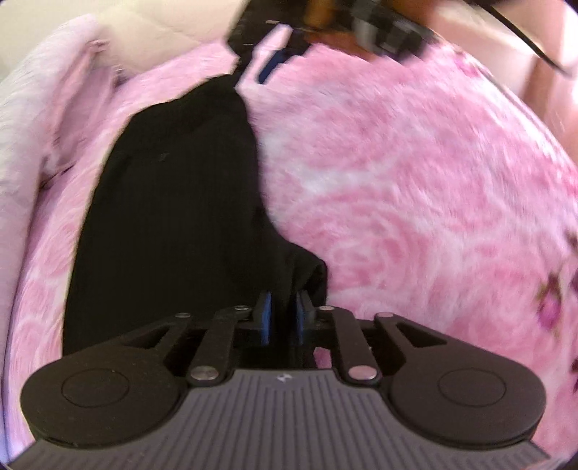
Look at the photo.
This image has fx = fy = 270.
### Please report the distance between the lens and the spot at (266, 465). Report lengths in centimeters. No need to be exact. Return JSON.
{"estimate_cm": 4}

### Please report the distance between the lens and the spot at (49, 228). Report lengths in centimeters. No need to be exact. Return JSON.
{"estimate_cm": 37}

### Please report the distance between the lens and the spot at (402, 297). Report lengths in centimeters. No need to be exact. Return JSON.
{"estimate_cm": 19}

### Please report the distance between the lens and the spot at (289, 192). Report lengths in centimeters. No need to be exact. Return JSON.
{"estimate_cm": 27}

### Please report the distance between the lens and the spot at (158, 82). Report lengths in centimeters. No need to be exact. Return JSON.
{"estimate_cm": 55}

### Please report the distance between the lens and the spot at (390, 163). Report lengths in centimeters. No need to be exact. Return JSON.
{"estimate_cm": 26}

